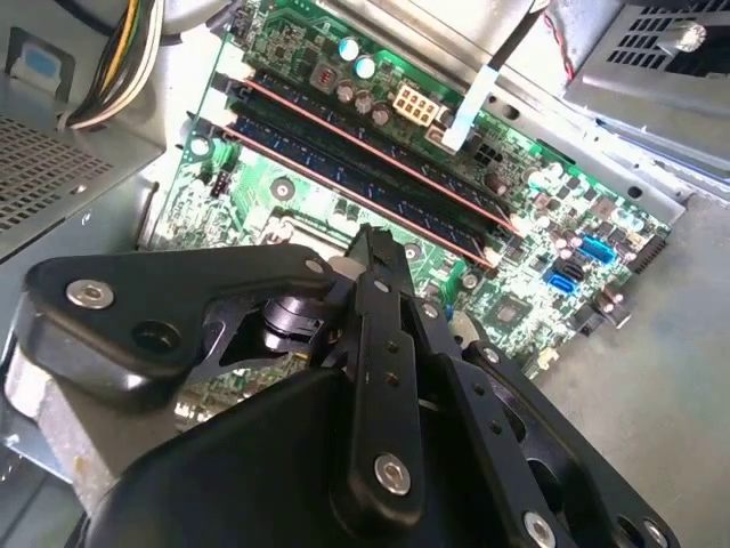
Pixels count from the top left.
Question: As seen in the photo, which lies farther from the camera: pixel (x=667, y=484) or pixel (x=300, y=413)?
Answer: pixel (x=667, y=484)

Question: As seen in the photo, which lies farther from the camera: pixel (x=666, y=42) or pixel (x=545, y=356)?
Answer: pixel (x=545, y=356)

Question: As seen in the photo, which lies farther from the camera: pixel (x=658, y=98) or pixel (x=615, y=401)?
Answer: pixel (x=615, y=401)

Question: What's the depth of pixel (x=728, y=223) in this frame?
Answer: 22.1 cm

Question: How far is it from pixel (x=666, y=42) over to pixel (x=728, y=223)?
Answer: 11.7 cm

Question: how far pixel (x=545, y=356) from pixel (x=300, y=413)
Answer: 24.1 cm

